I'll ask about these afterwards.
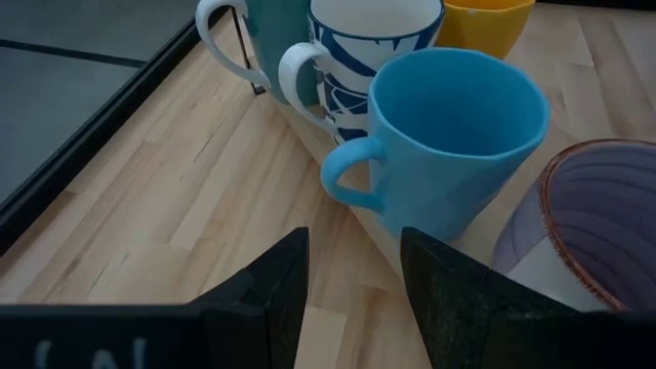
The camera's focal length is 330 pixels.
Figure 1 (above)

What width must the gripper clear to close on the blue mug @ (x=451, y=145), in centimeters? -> 7.6 cm
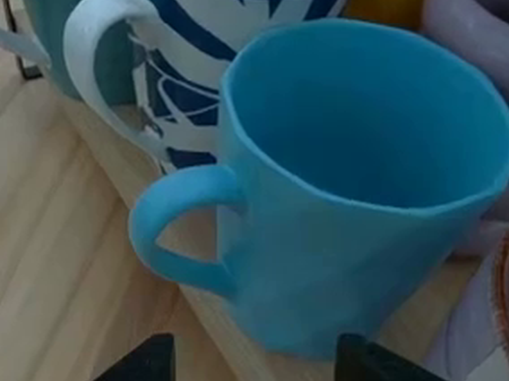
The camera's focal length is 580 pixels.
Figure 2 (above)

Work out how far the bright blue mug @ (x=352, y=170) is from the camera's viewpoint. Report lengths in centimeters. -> 22.4 cm
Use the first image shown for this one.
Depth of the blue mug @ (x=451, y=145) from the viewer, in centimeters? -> 22.0 cm
